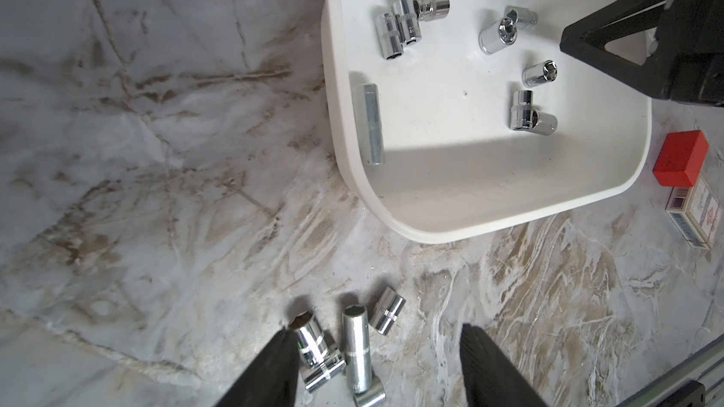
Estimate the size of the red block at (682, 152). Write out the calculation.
Physical span ~ 6.4 cm
Opposite edges: (670, 186), (691, 131)
Span in pixels = sqrt((691 - 670)**2 + (186 - 131)**2) = 59 px
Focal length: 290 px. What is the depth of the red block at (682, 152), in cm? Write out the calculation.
Depth = focal length * physical span / span in pixels = 290 * 6.4 / 59 = 31.5 cm
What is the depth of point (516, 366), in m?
0.26
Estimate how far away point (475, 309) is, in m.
0.24
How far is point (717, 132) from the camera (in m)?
0.41
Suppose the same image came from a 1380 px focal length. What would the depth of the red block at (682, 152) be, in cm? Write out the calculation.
Depth = focal length * physical span / span in pixels = 1380 * 6.4 / 59 = 149.7 cm
